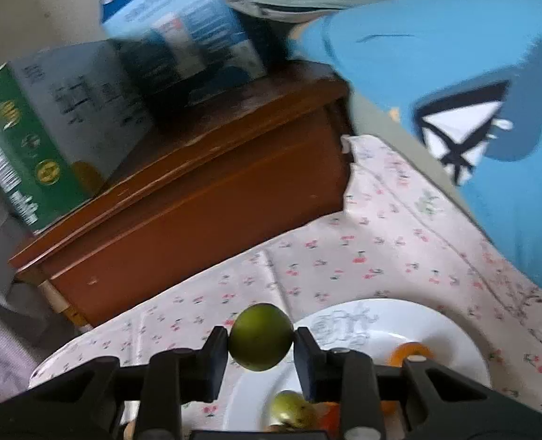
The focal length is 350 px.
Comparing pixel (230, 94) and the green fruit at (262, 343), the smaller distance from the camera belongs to the green fruit at (262, 343).
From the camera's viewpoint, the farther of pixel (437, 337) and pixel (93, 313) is pixel (93, 313).
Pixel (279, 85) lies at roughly 0.409 m from the camera.
